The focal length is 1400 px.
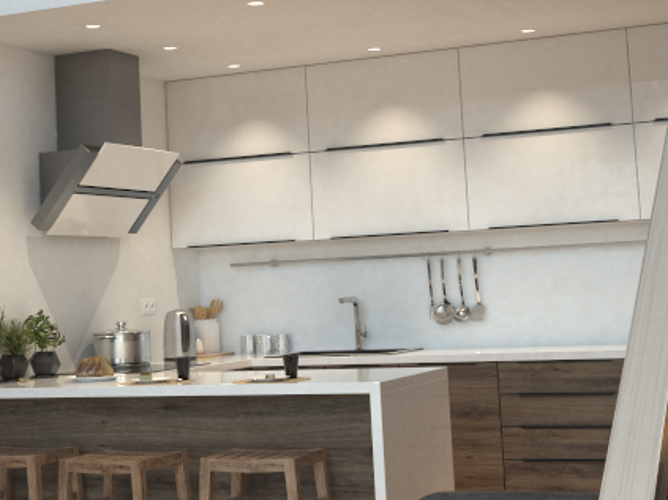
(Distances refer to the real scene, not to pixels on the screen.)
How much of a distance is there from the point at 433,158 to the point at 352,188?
471 mm

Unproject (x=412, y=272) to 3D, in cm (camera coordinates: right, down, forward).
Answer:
(42, 11, 762)

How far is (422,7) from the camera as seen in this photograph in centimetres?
609

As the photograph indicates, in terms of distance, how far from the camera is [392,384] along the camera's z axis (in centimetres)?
525

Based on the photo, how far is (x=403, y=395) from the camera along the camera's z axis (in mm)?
5357

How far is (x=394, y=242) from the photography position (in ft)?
25.1

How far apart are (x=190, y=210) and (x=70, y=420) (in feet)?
6.98

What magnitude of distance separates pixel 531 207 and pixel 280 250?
157cm

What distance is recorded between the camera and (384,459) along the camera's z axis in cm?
513

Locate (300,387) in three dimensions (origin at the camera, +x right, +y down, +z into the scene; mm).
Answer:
(-125, 505, 5251)

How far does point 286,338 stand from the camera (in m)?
7.82

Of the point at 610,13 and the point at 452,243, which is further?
the point at 452,243

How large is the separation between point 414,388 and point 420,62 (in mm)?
2351

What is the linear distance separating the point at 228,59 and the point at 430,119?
1093mm

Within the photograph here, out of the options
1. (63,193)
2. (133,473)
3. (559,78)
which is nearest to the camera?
(133,473)

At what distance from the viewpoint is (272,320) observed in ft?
26.0

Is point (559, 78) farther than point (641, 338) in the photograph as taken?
Yes

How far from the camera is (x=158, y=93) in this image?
777 centimetres

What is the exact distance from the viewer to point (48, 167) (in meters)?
6.63

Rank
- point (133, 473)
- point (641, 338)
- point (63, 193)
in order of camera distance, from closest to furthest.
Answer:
point (641, 338) → point (133, 473) → point (63, 193)

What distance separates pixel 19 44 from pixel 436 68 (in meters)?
2.15

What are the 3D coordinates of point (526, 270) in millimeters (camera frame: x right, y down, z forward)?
(1002, 102, 7385)

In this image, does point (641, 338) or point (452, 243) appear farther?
point (452, 243)
